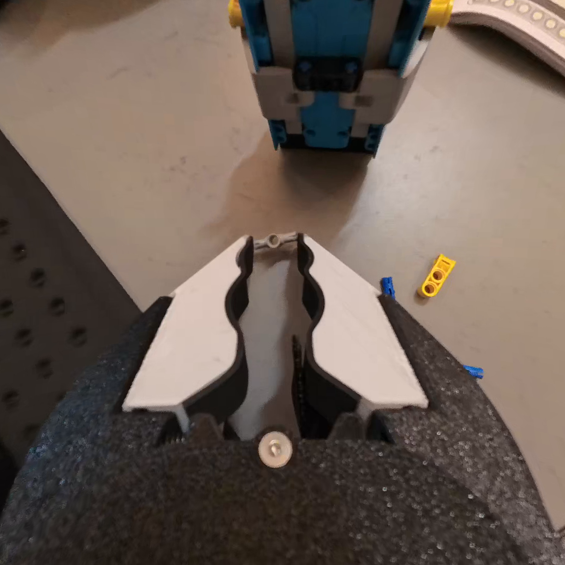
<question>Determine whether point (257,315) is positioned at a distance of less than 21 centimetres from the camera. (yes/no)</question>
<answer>Yes</answer>
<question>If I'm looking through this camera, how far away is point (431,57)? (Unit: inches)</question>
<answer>The camera is 7 inches from point (431,57).</answer>
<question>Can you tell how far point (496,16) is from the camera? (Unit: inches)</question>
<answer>6 inches or so.</answer>
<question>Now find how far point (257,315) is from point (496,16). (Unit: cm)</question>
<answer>I'd say 21 centimetres.</answer>
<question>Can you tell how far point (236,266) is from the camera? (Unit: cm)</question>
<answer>11 centimetres from the camera.</answer>
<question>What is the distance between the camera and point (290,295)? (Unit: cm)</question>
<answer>Somewhere near 16 centimetres.</answer>
